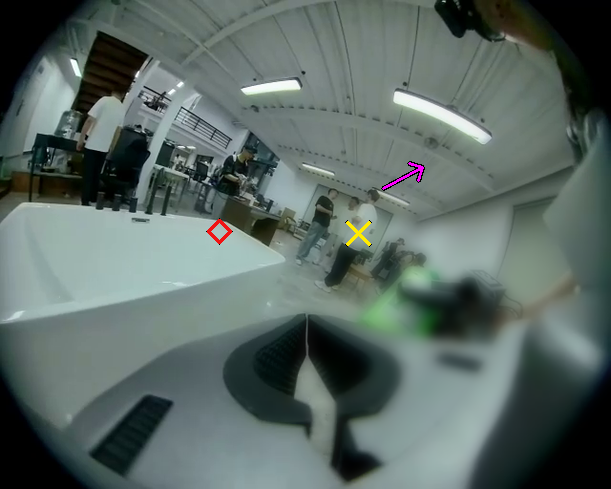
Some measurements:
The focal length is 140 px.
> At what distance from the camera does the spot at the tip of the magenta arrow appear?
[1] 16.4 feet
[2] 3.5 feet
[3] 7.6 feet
3
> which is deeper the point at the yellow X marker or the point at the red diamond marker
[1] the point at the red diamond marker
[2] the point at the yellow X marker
2
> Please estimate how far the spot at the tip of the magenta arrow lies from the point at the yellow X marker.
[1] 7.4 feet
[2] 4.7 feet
1
